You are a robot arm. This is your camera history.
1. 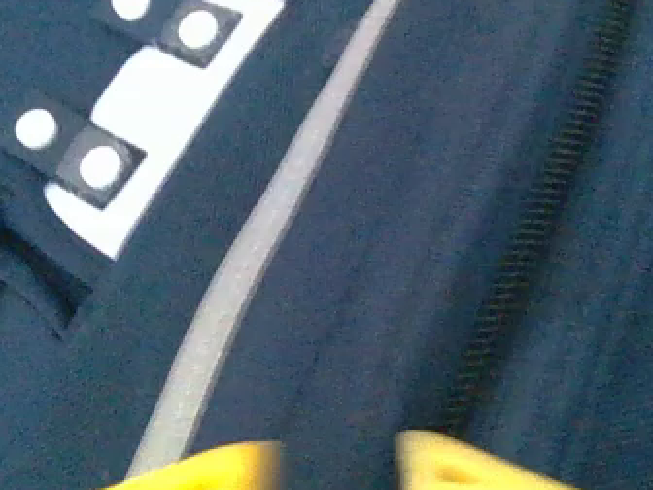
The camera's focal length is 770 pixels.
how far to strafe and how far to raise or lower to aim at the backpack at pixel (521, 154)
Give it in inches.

1 to the right, 1 up

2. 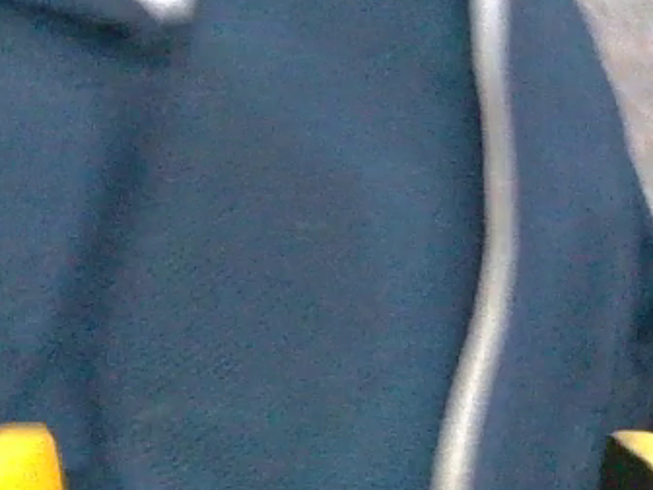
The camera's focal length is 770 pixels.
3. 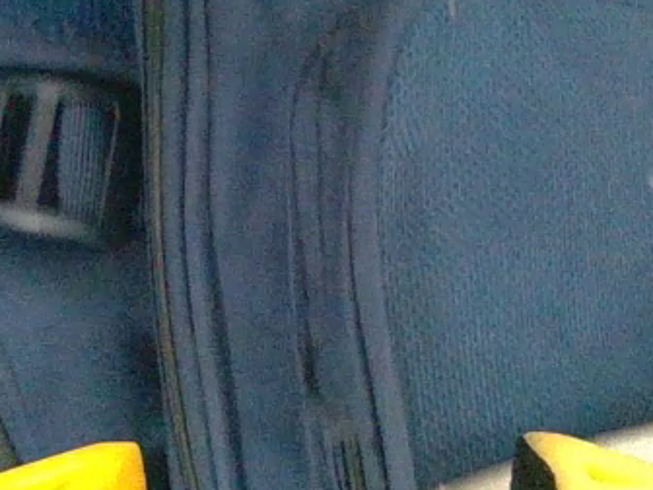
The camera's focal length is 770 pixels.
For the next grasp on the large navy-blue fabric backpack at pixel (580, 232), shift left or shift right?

right

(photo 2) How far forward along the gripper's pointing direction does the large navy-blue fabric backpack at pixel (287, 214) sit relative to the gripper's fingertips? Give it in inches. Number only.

5

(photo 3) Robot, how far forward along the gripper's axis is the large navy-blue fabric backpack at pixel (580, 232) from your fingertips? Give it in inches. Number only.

3

